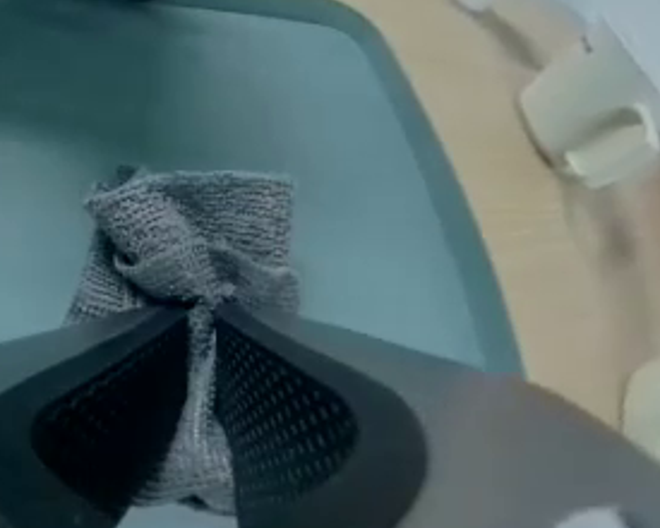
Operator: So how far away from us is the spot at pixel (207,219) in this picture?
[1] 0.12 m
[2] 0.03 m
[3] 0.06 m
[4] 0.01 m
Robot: 1
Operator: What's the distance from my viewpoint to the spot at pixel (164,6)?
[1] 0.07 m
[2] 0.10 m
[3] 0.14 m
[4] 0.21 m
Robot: 3
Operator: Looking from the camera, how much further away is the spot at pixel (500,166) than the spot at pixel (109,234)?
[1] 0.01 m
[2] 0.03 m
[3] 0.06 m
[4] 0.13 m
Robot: 4
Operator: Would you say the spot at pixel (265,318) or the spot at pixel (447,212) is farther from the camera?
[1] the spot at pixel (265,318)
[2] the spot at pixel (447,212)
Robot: 2
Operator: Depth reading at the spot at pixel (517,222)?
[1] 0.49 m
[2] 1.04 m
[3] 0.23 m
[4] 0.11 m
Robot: 3
